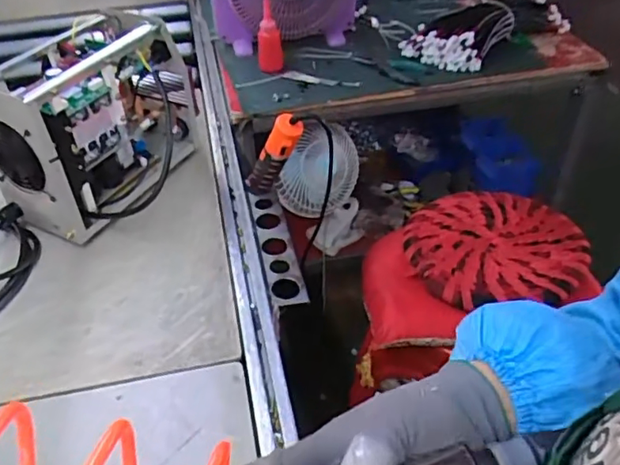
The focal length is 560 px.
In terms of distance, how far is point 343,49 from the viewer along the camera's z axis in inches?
47.93

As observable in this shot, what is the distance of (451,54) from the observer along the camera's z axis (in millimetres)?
1107

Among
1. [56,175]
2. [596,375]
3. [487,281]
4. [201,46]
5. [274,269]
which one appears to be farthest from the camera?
[201,46]

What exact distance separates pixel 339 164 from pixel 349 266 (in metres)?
0.264

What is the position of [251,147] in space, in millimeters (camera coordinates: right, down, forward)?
(-113, -165, 1079)

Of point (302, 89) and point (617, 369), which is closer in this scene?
point (617, 369)

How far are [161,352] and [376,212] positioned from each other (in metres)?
0.792

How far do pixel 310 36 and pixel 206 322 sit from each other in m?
0.749

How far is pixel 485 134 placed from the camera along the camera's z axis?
1.426 meters

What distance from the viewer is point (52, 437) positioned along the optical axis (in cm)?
59.3

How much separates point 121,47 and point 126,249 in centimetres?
30.3

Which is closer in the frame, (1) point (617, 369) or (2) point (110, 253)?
(1) point (617, 369)

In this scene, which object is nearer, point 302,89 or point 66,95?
point 66,95

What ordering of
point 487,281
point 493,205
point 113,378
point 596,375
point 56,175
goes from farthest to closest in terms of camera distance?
point 493,205 > point 487,281 > point 56,175 > point 113,378 > point 596,375

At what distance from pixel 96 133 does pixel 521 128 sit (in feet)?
3.454

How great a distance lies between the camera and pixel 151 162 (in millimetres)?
939

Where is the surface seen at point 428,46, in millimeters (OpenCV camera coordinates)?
(236, -373, 1125)

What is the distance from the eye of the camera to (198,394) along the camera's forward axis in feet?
2.076

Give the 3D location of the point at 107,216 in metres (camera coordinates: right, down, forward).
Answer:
(-0.305, -0.024, 0.830)

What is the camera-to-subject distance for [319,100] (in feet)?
3.528

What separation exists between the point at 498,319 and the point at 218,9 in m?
1.059

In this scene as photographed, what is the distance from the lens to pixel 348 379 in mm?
1481

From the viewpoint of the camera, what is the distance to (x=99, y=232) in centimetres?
82.1
